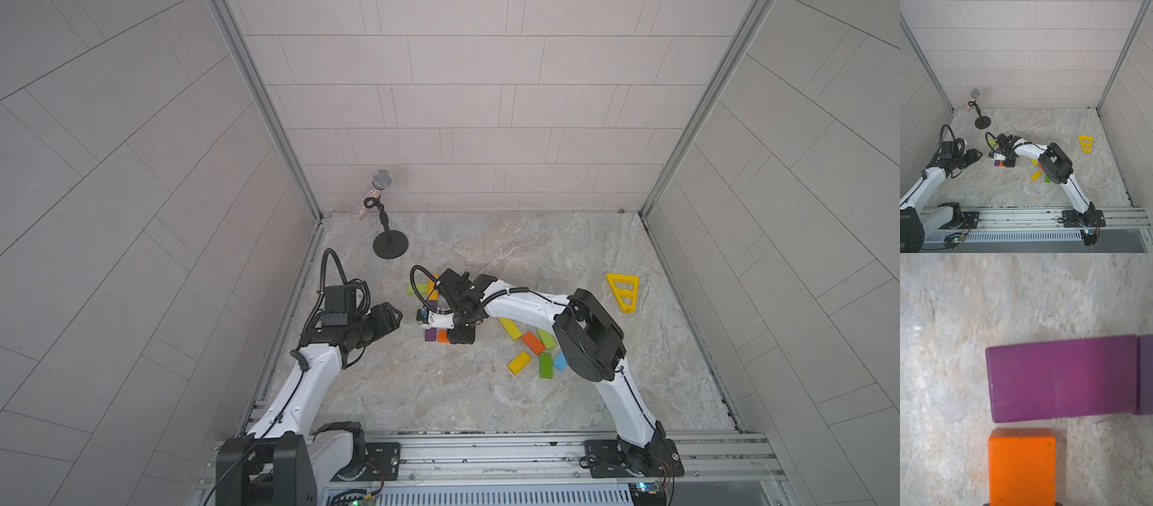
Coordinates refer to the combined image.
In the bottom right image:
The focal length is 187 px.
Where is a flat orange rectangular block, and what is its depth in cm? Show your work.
Pixel: (1022, 473)
Endpoints: (990, 495), (1054, 495)
Apparent size = 1054 - 990 = 64 px
Real size: about 2.8 cm
Depth = focal length * real size / apparent size = 187 * 2.8 / 64 = 8.2 cm
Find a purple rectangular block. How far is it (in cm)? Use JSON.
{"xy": [1062, 378], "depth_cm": 7.9}
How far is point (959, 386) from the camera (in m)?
0.10
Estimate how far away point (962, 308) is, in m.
0.09
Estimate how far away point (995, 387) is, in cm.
7.9
